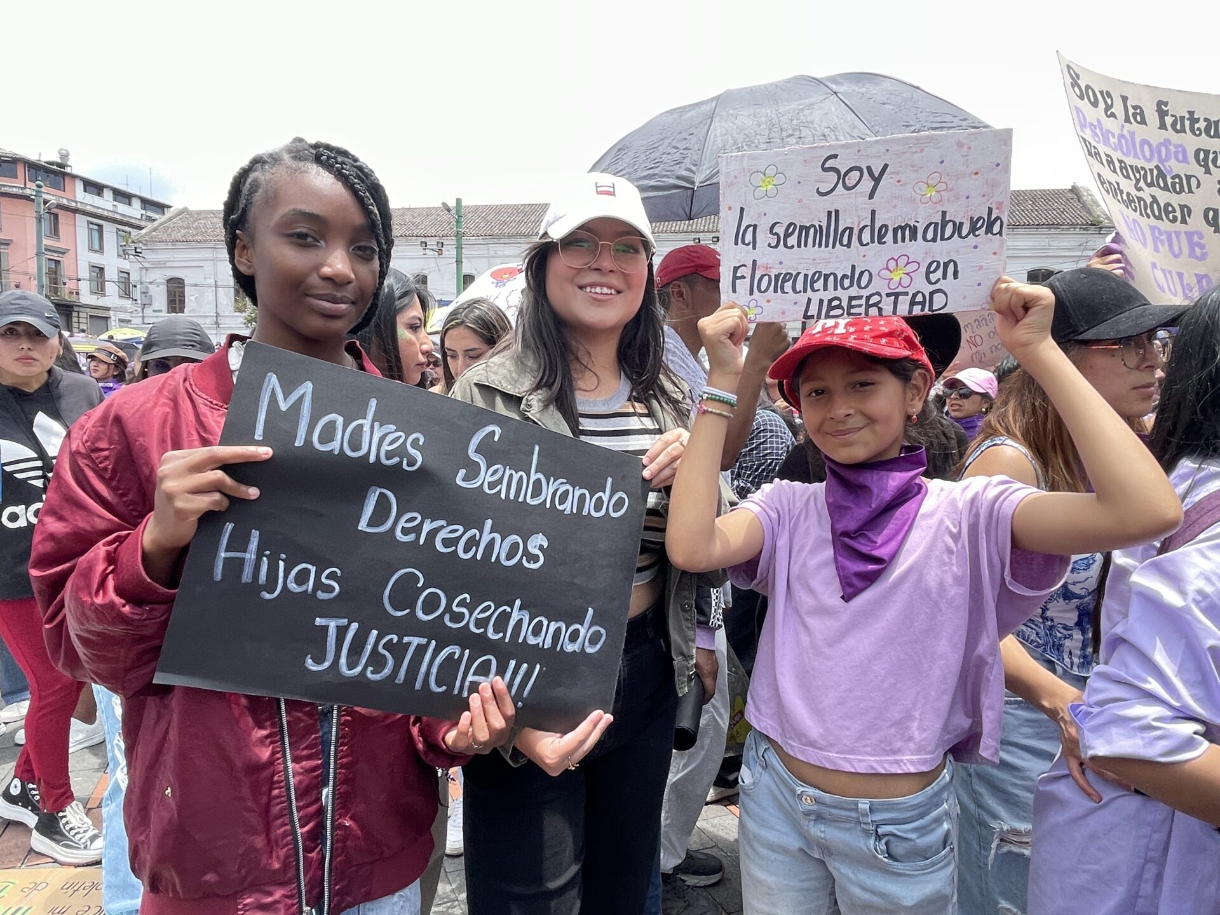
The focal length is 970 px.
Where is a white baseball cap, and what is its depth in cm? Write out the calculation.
Position in the image: (596, 206)
Edge pixels: (547, 210), (643, 204)
Apparent size = √((643 - 547)² + (210 - 204)²) = 96 px
Real size ≈ 14.7 cm
Distance = focal length · real size / apparent size = 970 · 14.7 / 96 = 148.5 cm
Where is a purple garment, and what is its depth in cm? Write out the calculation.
Position in the image: (889, 628)
Edge pixels: (753, 724), (1036, 492)
Apparent size = √((1036 - 753)² + (724 - 492)²) = 366 px
Real size ≈ 48.7 cm
Distance = focal length · real size / apparent size = 970 · 48.7 / 366 = 129.1 cm
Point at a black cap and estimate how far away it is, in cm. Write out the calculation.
Position in the image: (1103, 307)
Edge pixels: (1055, 300), (1177, 318)
Apparent size = √((1177 - 1055)² + (318 - 300)²) = 123 px
Real size ≈ 20.6 cm
Distance = focal length · real size / apparent size = 970 · 20.6 / 123 = 162.5 cm
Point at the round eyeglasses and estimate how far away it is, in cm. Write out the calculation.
Position in the image: (592, 250)
Edge pixels: (555, 244), (652, 255)
Apparent size = √((652 - 555)² + (255 - 244)²) = 98 px
Real size ≈ 14.8 cm
Distance = focal length · real size / apparent size = 970 · 14.8 / 98 = 146.5 cm
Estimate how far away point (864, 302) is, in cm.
146.3
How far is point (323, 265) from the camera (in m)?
1.118
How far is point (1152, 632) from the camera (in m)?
1.031
